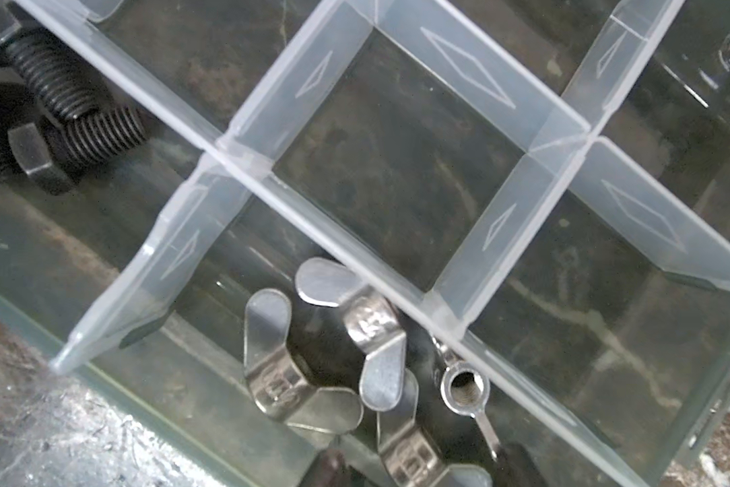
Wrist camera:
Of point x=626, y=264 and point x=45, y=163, point x=626, y=264 is lower.
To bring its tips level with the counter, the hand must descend 7.8cm.
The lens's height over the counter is 17.1cm.
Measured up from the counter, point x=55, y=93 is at 1.7cm.
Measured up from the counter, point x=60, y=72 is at 1.5cm.
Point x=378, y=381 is 1.6cm above the counter.
